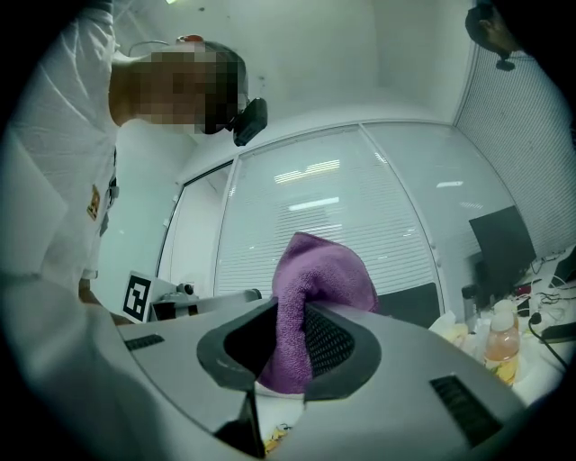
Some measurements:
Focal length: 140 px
1. I'd like the distance from the camera to the surface at (x=365, y=117). (in centimetres) Reply in plain English.
I'd estimate 105.9 cm.
2. How far away does the surface at (x=300, y=286) sit from the point where this was shot (centimetres)? Reply in plain English.
It's 9.9 cm away.
3. Who's closer to the camera, the surface at (x=181, y=166) or the cloth? Reply in plain English. If it isn't there, say "unknown".
It looks like the cloth is nearer.
